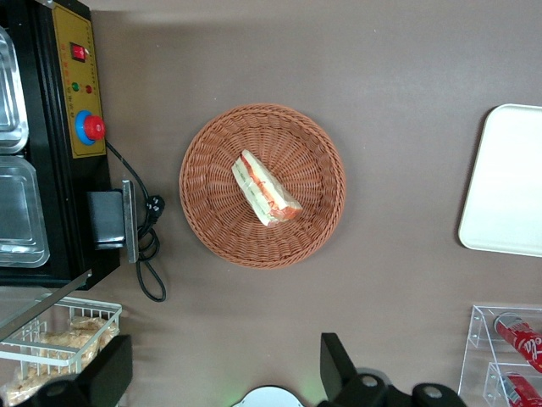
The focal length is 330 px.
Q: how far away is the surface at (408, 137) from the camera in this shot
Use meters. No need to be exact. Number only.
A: 0.59
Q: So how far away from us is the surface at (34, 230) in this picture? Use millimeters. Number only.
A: 541
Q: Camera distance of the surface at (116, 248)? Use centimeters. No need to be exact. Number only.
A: 60
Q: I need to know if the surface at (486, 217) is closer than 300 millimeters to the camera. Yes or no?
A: no
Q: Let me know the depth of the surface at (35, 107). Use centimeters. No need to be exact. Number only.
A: 49
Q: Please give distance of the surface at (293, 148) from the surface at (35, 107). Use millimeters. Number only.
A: 406
